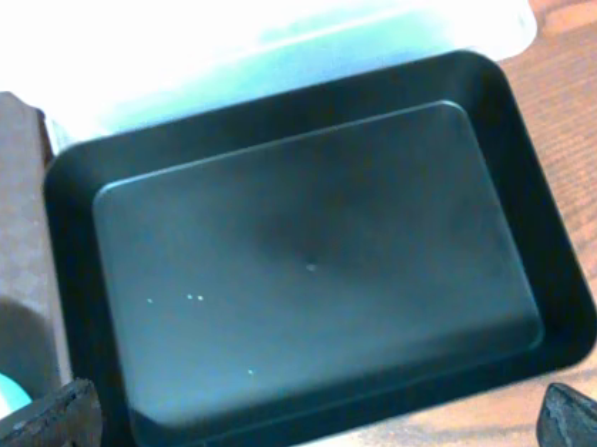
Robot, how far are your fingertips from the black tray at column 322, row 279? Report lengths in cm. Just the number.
18.8

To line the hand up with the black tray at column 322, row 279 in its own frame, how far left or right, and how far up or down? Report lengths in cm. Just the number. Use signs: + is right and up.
[0.4, -6.0]

